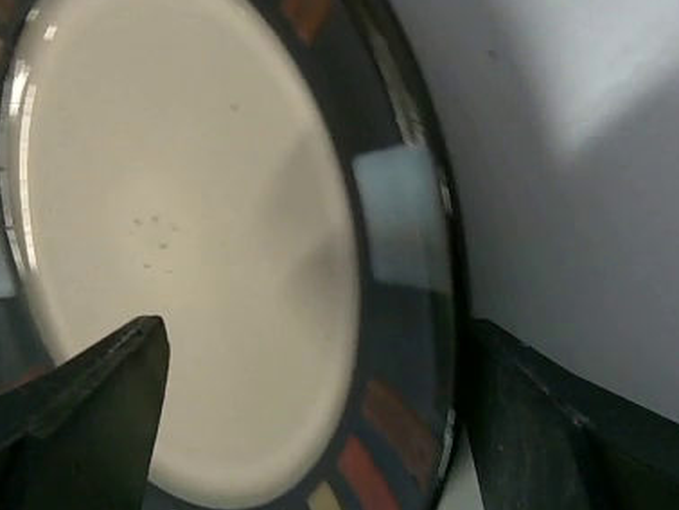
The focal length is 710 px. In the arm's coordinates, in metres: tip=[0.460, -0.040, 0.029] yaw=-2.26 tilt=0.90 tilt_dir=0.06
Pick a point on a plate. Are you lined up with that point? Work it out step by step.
Plate: pixel (182, 128)
Spot straight below the gripper: (347, 317)
Offset right in the picture ≈ -0.057 m
Offset up in the picture ≈ 0.038 m
Picture right, in the arm's axes = (cos(yaw), sin(yaw)) = (cos(-2.26), sin(-2.26)) = (-0.636, -0.772)
Picture up, in the arm's axes = (-sin(yaw), cos(yaw)) = (0.772, -0.636)
Move = offset right × picture right + offset up × picture up = -0.057 × (-0.636, -0.772) + 0.038 × (0.772, -0.636) = (0.066, 0.020) m
Target = tip + move = (0.460, -0.040) + (0.066, 0.020) = (0.526, -0.020) m
Distance to move = √(0.066² + 0.020²) = 0.069 m
Lined up (within 0.02 m)? 0.069 ≥ 0.02, so no
